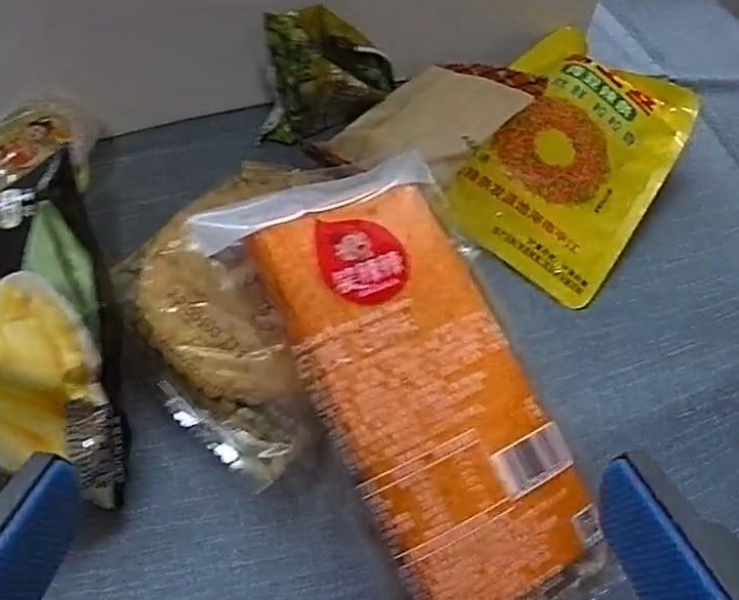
If I'm looking through this camera, how far away is point column 223, row 229, in centimetres? Reply in plain English. Answer: In this image, the depth of point column 223, row 229 is roughly 17.5 cm.
If I'm looking through this camera, how far away is point column 519, row 562, in centimetres? Reply in plain English. Answer: In this image, the depth of point column 519, row 562 is roughly 14.9 cm.
If I'm looking through this camera, how far away is point column 538, row 62, in centimetres? Reply in plain English. Answer: In this image, the depth of point column 538, row 62 is roughly 26.1 cm.
If I'm looking through this camera, how far away is point column 188, row 122, in centimetres? Reply in plain English. Answer: In this image, the depth of point column 188, row 122 is roughly 24.3 cm.
If I'm looking through this camera, how far away is point column 56, row 49, in centimetres? Reply in plain English. Answer: In this image, the depth of point column 56, row 49 is roughly 19.3 cm.
If I'm looking through this camera, how far away is point column 515, row 315, in centimetres? Reply in plain English. Answer: In this image, the depth of point column 515, row 315 is roughly 20.8 cm.
